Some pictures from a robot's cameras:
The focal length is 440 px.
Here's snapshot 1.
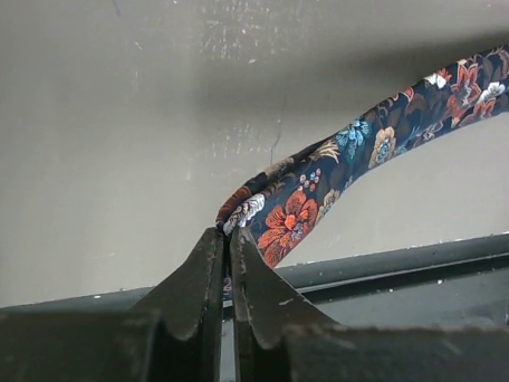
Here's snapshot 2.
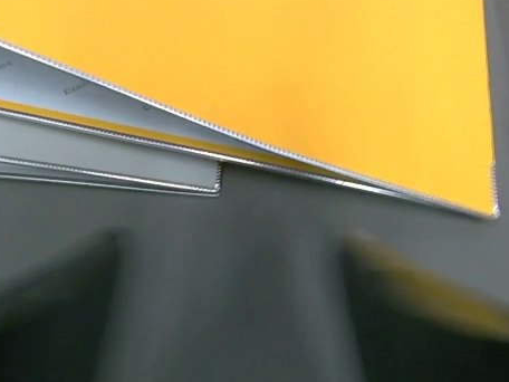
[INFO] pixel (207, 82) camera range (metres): 0.169
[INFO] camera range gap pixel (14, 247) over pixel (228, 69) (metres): 0.027
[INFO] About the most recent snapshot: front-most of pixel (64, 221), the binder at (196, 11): binder at (196, 11)
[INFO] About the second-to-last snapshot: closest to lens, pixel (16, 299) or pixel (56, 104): pixel (56, 104)
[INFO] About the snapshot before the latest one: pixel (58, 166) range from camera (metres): 0.217
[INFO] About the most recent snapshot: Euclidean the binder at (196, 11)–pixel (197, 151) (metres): 0.059
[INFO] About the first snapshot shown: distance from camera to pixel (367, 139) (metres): 0.213
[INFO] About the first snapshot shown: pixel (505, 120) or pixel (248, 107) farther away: pixel (505, 120)
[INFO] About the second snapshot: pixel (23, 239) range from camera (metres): 0.203
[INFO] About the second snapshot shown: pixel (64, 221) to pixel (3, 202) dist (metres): 0.036
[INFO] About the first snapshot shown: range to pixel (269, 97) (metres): 0.247
